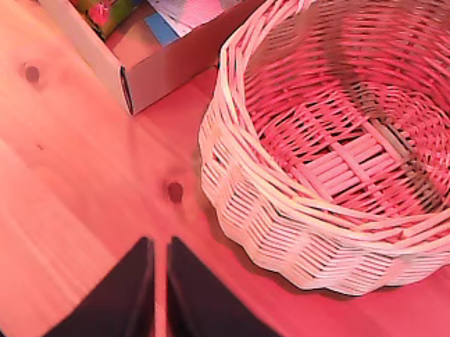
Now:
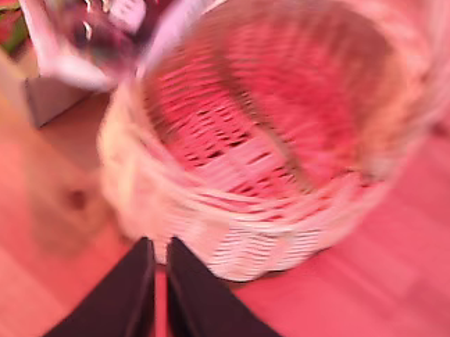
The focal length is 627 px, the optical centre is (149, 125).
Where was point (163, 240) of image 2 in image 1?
[266, 247]
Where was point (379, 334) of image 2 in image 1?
out of view
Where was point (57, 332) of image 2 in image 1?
on the gripper
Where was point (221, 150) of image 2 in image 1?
[330, 146]
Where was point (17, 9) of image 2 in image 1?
out of view
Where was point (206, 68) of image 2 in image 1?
[316, 56]
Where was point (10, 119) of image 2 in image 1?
[107, 105]
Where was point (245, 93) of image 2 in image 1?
[359, 84]
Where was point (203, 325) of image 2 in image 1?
on the gripper
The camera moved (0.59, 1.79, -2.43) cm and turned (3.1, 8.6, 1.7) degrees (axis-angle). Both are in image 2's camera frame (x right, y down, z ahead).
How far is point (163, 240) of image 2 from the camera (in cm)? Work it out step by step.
Same point in image 1: (266, 247)
Lens distortion: small
Without the rotation = (266, 247) rotated by (-3.1, -8.6, -1.7) degrees = (175, 278)
Disparity in y = 278 - 240 = 38 px
Pixels from centre = 278 - 125 = 153 px
Depth = (focal length × move down - pixels from centre × move ahead) / disparity = (627 × 1.79 - 153 × (-2.43)) / 38 = (1122.33 - (-371.79)) / 38 = 1494.12 / 38 = 39.3 cm
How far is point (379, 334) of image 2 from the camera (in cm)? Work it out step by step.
Same point in image 1: out of view, so can't triangulate
Depth by eye ≈ 43.2 cm
